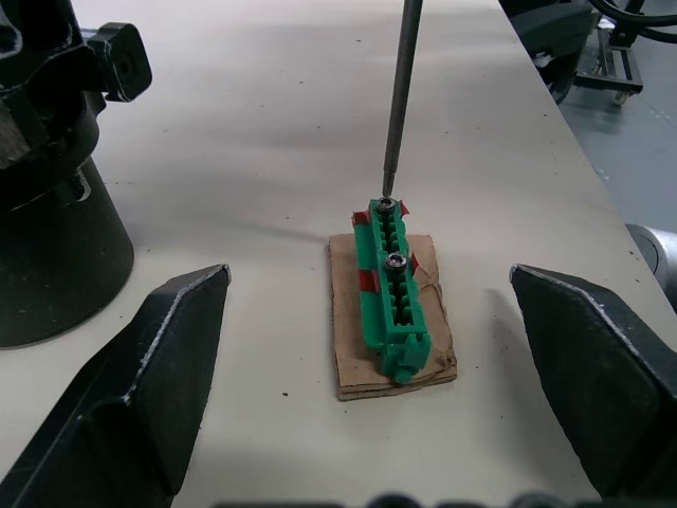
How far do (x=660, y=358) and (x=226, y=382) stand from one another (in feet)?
0.266

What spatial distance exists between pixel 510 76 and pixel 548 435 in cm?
18.8

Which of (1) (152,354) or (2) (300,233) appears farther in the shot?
(2) (300,233)

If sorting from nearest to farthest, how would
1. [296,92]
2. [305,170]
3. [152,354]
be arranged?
[152,354]
[305,170]
[296,92]

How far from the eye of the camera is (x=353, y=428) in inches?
3.46

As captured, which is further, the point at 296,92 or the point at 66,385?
the point at 296,92

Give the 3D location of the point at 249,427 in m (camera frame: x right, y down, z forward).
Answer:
(-0.019, 0.037, 0.088)

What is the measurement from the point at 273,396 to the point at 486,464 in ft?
0.151

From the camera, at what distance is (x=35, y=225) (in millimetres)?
85

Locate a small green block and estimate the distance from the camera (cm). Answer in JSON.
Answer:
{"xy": [390, 297], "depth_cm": 9.2}

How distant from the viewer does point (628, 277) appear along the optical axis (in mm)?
116

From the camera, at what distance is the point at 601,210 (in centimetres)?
13.7

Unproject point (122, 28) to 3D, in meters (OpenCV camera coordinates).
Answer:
(-0.040, -0.042, 0.077)

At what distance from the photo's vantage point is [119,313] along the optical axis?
0.358ft

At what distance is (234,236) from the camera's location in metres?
0.128

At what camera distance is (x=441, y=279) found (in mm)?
116

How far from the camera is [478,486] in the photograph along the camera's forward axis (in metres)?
0.079
